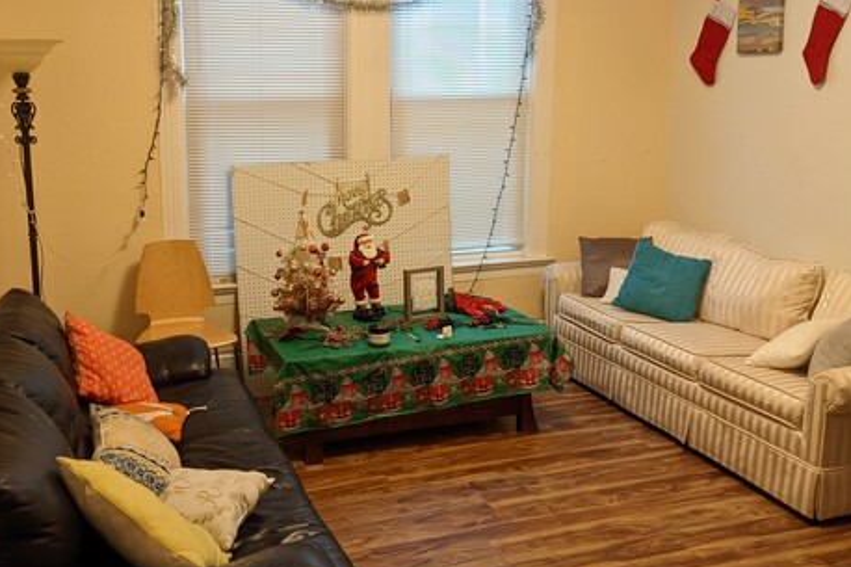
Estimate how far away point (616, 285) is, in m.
4.48
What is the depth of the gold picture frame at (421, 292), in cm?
412.5
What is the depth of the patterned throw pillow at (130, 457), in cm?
238.9
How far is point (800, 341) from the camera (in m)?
3.44
